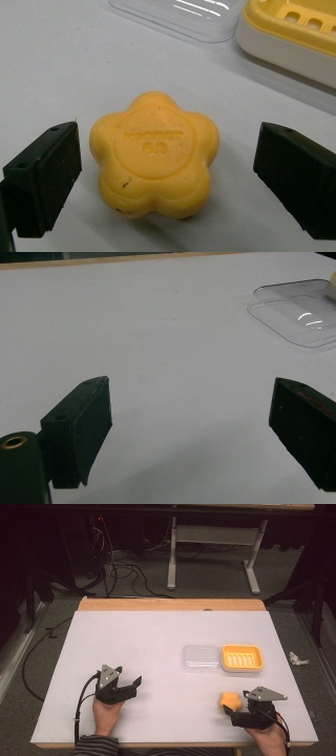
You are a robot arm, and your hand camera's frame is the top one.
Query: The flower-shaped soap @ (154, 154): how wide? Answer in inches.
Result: roughly 2.3 inches
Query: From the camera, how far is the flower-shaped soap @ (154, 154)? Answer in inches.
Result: roughly 4.0 inches
